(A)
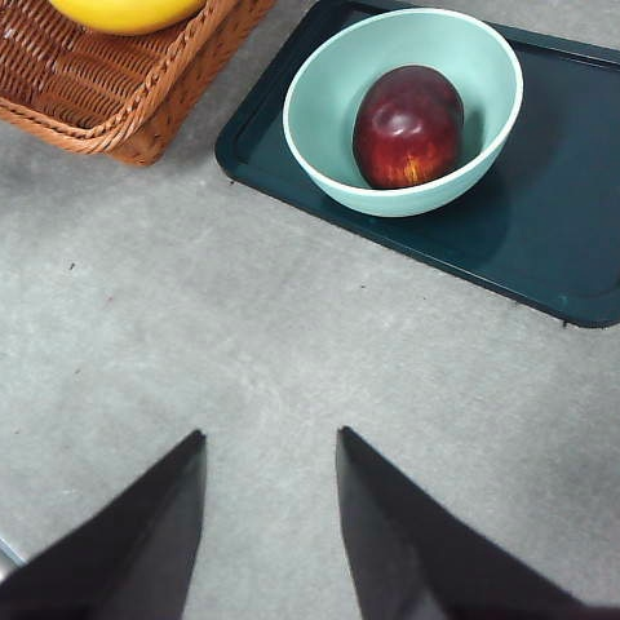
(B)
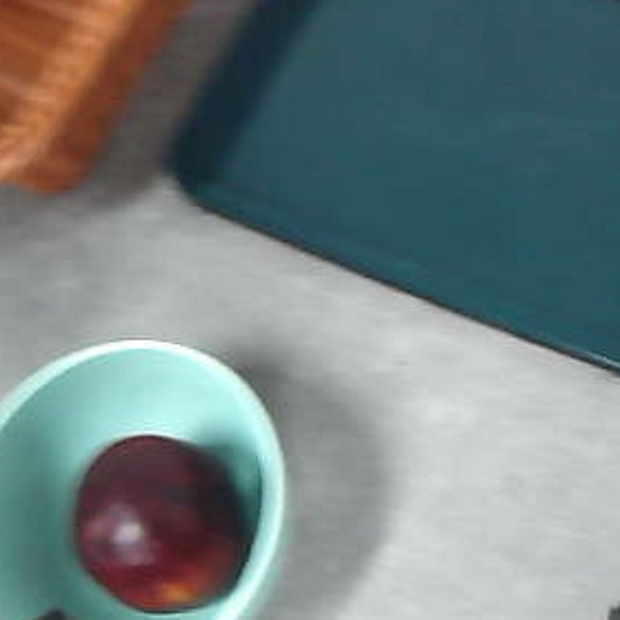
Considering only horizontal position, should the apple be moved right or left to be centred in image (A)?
left
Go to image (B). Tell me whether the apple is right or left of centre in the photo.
left
